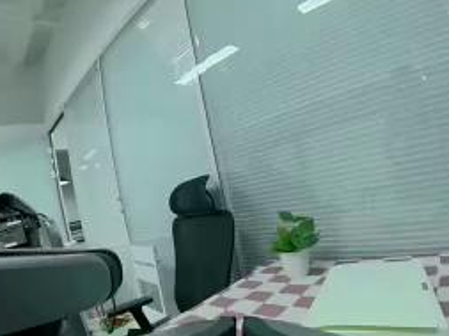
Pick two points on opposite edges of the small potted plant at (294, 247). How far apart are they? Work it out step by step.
Actual size ~ 19.9 cm
Edges: (289, 274), (301, 217)
Size in pixels = sqrt((301 - 289)**2 + (274 - 217)**2) = 58 px
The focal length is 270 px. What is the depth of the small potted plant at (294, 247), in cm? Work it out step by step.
Distance = focal length * actual size / size in pixels = 270 * 19.9 / 58 = 92.6 cm
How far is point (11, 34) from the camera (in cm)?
236.3
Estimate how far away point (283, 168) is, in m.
1.087
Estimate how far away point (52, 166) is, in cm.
319.9
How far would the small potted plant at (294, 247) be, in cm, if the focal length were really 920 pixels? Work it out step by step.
Distance = focal length * actual size / size in pixels = 920 * 19.9 / 58 = 315.7 cm
